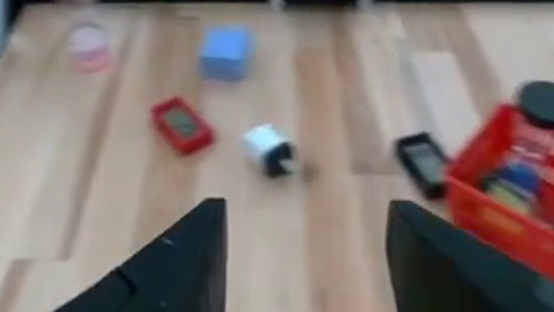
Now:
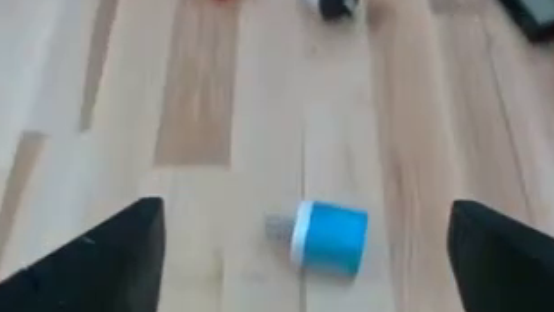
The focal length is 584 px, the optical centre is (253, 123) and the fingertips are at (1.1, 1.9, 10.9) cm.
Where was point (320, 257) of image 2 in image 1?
out of view
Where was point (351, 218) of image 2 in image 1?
out of view
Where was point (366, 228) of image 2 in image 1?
out of view
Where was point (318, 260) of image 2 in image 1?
out of view
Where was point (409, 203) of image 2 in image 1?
out of view
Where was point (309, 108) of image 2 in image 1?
[252, 245]
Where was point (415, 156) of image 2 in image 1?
[336, 286]
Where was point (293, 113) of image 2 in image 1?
[239, 249]
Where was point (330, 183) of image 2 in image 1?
[267, 305]
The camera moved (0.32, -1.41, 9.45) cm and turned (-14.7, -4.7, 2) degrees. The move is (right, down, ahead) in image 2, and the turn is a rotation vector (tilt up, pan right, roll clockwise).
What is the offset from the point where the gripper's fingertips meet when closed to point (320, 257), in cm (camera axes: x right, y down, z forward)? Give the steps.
In image 1: out of view, so can't triangulate
Estimated depth: about 28.6 cm
Right of the camera = (x - centre x) * depth / focal length = (320 - 253) * 28.6 / 584 = 3.3 cm
Down from the camera = (y - centre y) * depth / focal length = (257 - 123) * 28.6 / 584 = 6.6 cm
Offset = (right, down, depth) - fingertips = (3.3, 6.6, 28.6) - (1.1, 1.9, 10.9) = (2.2, 4.7, 17.7) cm
If I closed now, would that point be between the fingertips? no
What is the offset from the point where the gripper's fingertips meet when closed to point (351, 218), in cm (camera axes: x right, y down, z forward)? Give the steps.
In image 1: out of view, so can't triangulate
Estimated depth: about 28.8 cm
Right of the camera = (x - centre x) * depth / focal length = (351 - 253) * 28.8 / 584 = 4.8 cm
Down from the camera = (y - centre y) * depth / focal length = (218 - 123) * 28.8 / 584 = 4.7 cm
Offset = (right, down, depth) - fingertips = (4.8, 4.7, 28.8) - (1.1, 1.9, 10.9) = (3.7, 2.8, 17.9) cm
If I closed now, would that point be between the fingertips? no
